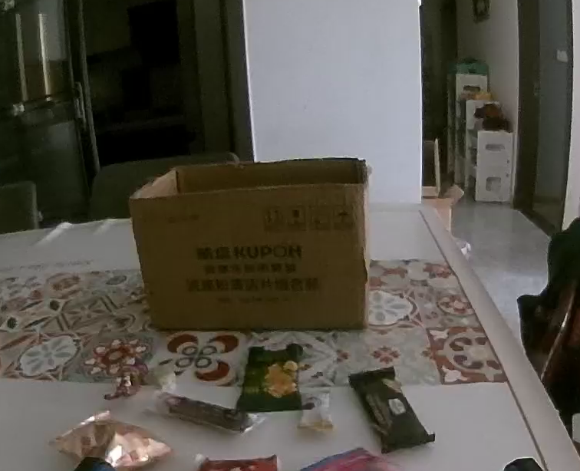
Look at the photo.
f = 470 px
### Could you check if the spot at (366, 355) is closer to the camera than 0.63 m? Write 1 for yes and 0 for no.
1

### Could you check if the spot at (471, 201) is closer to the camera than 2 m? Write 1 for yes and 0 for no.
0

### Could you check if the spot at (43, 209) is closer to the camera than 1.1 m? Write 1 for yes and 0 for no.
0

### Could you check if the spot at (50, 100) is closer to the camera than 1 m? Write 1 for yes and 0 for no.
0

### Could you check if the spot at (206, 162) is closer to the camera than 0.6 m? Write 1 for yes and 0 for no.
0

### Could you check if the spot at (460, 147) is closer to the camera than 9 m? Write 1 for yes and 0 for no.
1

